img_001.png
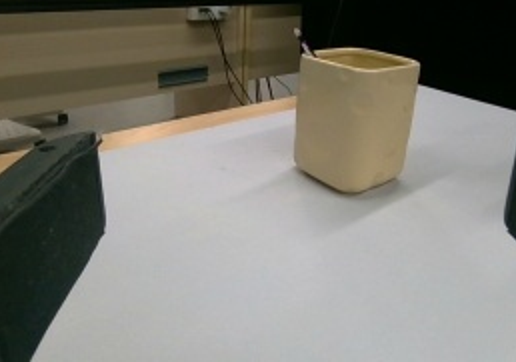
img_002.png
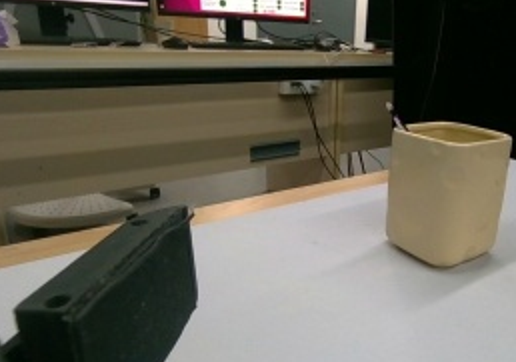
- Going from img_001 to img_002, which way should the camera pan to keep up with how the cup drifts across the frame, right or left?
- right
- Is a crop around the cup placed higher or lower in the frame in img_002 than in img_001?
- lower
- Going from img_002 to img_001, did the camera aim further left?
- no
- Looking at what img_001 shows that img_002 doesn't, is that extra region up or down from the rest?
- down
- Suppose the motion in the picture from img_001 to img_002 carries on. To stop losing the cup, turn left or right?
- right
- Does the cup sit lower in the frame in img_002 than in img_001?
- yes
